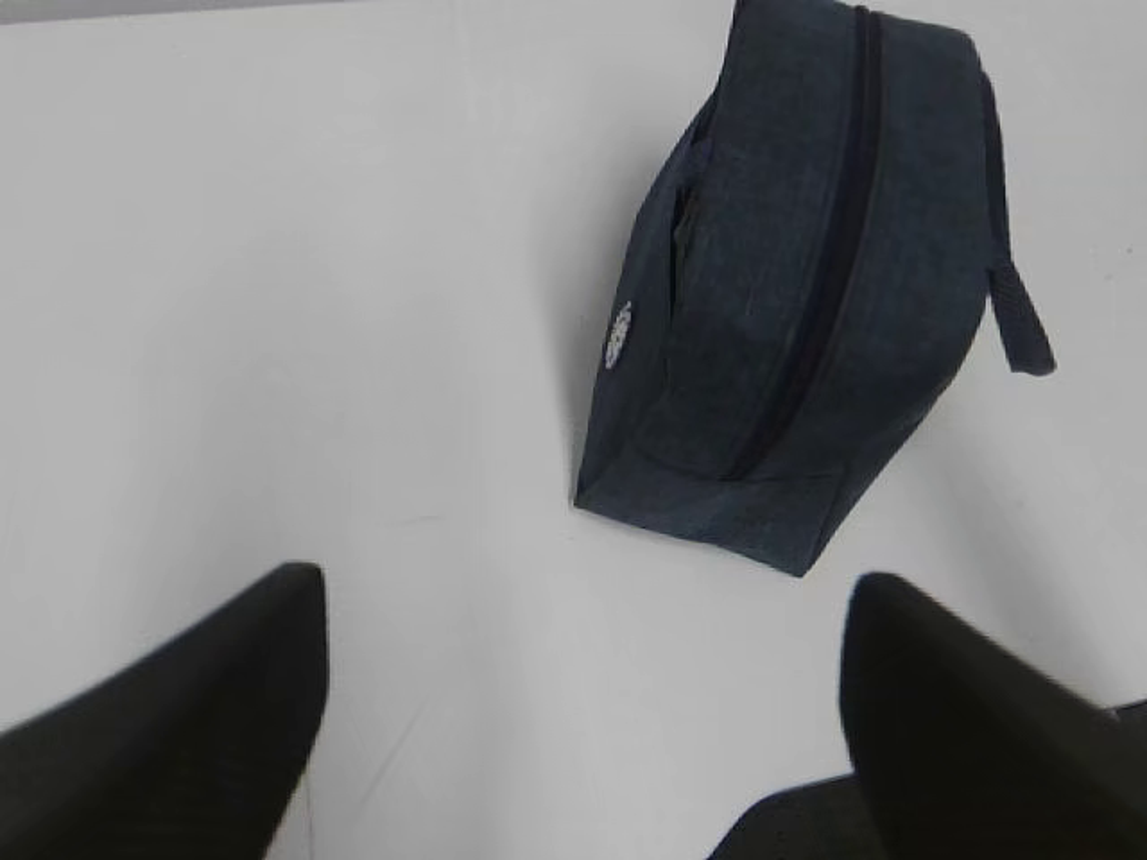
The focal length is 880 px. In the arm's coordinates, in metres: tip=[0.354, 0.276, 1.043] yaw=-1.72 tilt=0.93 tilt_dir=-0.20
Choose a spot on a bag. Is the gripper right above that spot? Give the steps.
Bag: at (818, 255)
Going straight down, the gripper lands at: (532, 850)
Error right in the picture ≈ 0.090 m
Error up in the picture ≈ 0.173 m
Picture right, in the arm's axes = (cos(yaw), sin(yaw)) = (cos(-1.72), sin(-1.72)) = (-0.149, -0.989)
Picture up, in the arm's axes = (-sin(yaw), cos(yaw)) = (0.989, -0.149)
Move = error right × picture right + error up × picture up = 0.090 × (-0.149, -0.989) + 0.173 × (0.989, -0.149) = (0.158, -0.115) m
New position = tip + move = (0.354, 0.276) + (0.158, -0.115) = (0.512, 0.161) m
Distance to move = √(0.158² + (-0.115)²) = 0.195 m
Lined up (within 0.02 m)? 0.195 ≥ 0.02, so no
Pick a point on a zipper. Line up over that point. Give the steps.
Zipper: at (857, 171)
Going straight down, the gripper lands at: (532, 850)
Error right in the picture ≈ 0.106 m
Error up in the picture ≈ 0.204 m
Picture right, in the arm's axes = (cos(yaw), sin(yaw)) = (cos(-1.72), sin(-1.72)) = (-0.149, -0.989)
Picture up, in the arm's axes = (-sin(yaw), cos(yaw)) = (0.989, -0.149)
Move = error right × picture right + error up × picture up = 0.106 × (-0.149, -0.989) + 0.204 × (0.989, -0.149) = (0.186, -0.135) m
New position = tip + move = (0.354, 0.276) + (0.186, -0.135) = (0.540, 0.141) m
Distance to move = √(0.186² + (-0.135)²) = 0.230 m
Lined up already (within 0.02 m)? 0.230 ≥ 0.02, so no
